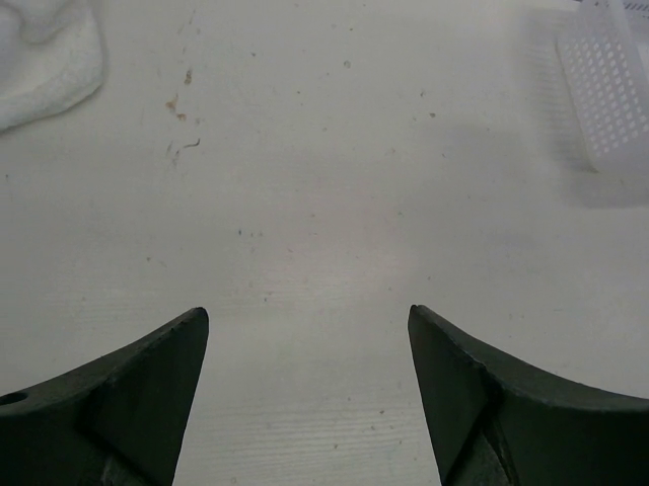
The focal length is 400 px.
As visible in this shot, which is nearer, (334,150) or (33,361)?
(33,361)

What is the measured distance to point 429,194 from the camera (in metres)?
0.411

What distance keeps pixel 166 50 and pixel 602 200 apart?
0.516 metres

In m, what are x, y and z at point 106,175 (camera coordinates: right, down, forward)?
(-0.187, -0.059, 0.327)

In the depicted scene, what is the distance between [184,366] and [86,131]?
29.5 cm

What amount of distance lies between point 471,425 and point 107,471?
7.7 cm

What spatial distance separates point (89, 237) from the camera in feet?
1.030

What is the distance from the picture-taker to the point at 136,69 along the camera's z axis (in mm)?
352

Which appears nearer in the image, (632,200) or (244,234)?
(244,234)

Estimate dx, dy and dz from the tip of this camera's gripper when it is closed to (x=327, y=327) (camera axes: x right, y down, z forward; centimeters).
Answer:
(0.5, 4.8, 20.5)

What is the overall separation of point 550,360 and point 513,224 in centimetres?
15.0

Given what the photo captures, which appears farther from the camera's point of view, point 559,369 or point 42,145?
point 559,369

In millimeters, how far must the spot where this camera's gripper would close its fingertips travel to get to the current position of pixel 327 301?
211

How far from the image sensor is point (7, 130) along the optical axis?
314 mm

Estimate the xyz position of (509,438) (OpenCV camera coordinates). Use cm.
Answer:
(3.2, 3.5, 7.0)

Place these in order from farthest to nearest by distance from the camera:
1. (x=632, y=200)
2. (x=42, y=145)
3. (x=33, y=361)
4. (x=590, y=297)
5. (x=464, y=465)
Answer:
(x=632, y=200) > (x=590, y=297) > (x=42, y=145) > (x=33, y=361) > (x=464, y=465)

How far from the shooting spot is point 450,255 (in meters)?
0.404

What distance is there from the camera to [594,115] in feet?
1.511

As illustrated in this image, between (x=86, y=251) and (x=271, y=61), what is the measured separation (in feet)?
0.804

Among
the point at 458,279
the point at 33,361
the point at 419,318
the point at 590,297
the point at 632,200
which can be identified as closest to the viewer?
the point at 419,318

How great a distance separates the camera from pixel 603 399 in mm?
64

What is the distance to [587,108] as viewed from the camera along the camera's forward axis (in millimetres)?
471

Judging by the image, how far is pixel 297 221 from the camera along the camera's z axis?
1.199ft

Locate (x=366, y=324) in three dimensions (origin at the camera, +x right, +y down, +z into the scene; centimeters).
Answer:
(3.3, 7.2, 36.4)

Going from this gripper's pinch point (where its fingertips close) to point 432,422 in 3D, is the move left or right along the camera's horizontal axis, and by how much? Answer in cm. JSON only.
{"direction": "right", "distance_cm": 3.9}

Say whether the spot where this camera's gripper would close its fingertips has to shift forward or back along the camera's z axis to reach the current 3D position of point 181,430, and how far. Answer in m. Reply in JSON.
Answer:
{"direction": "back", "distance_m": 0.029}

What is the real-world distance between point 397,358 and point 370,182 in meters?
0.172
